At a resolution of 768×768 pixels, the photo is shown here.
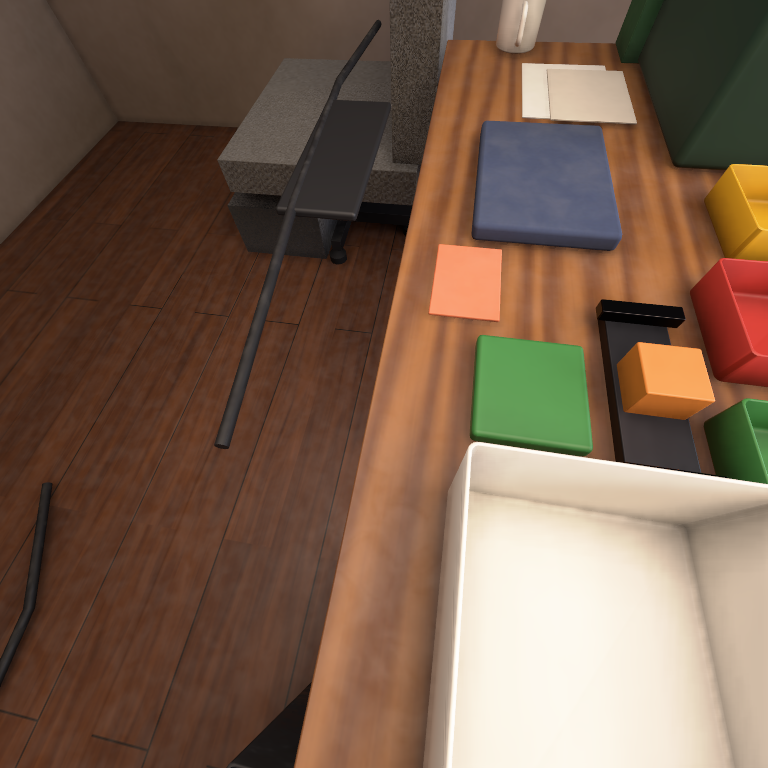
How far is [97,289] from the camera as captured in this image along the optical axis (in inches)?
60.29

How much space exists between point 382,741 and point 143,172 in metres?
2.464

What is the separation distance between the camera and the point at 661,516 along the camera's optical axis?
0.333m

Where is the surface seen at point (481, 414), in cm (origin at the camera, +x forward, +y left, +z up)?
(39.0, -10.2, -3.2)

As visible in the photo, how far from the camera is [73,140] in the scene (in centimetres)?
195.1

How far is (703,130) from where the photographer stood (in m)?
0.557

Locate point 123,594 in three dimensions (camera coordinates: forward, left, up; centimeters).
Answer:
(98.5, 68.5, -55.4)

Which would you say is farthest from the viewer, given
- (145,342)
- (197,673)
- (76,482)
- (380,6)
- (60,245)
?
(60,245)

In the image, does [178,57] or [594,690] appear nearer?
[594,690]

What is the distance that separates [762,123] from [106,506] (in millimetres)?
1643

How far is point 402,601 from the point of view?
0.330 m

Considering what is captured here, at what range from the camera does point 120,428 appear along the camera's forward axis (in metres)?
1.220

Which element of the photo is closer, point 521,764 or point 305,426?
point 521,764

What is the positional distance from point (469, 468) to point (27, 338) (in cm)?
184.4

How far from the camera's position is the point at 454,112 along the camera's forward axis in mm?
725

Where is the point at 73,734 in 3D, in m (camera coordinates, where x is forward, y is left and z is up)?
(0.850, 0.705, -0.796)

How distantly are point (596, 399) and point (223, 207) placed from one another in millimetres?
1872

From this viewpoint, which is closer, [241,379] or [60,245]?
[241,379]

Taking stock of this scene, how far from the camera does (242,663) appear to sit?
902 millimetres

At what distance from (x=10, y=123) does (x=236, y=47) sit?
106.5cm

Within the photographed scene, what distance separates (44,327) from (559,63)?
1.864 meters

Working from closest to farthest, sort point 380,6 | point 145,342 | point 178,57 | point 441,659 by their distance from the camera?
point 441,659 < point 145,342 < point 380,6 < point 178,57

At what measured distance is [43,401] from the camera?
50.46 inches
